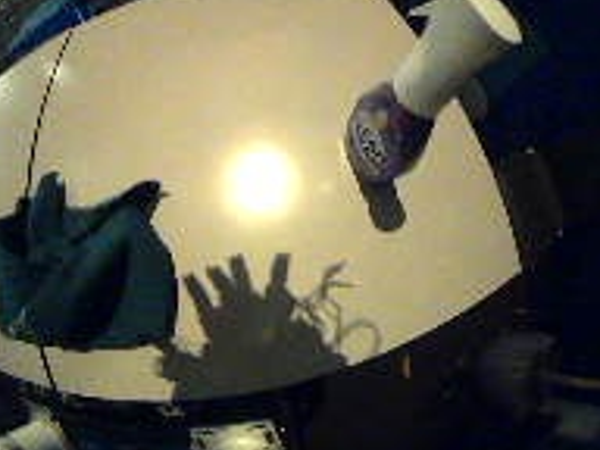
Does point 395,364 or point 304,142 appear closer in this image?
point 304,142

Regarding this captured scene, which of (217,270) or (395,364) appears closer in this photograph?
(217,270)

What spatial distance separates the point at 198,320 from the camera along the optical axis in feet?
0.88

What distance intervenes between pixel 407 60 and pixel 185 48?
15.66 inches

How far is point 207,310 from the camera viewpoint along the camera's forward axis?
0.27 meters

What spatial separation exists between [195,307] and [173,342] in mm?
57

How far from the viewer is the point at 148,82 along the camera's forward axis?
308 mm

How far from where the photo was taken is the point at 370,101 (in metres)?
0.22

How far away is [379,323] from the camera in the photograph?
0.29 metres

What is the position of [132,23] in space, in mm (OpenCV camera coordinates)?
(-387, -446, 329)

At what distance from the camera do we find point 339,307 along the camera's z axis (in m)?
0.29

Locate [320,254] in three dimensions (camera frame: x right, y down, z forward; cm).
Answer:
(2.6, 3.8, 29.4)

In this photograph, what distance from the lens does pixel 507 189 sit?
2.826 ft

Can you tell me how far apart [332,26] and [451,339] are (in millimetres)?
1697

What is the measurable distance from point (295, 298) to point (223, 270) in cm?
9.4

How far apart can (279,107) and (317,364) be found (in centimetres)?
35.6

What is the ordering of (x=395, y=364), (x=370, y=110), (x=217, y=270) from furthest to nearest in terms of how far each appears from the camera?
(x=395, y=364) > (x=217, y=270) > (x=370, y=110)

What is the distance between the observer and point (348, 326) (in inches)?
11.16

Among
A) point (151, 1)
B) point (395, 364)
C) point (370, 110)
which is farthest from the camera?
point (395, 364)

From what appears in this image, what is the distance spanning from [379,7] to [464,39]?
0.51 metres

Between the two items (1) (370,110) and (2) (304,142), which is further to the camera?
(2) (304,142)

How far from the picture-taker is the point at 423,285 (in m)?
0.30

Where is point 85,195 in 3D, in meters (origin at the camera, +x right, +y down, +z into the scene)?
(-0.326, -0.034, 0.272)
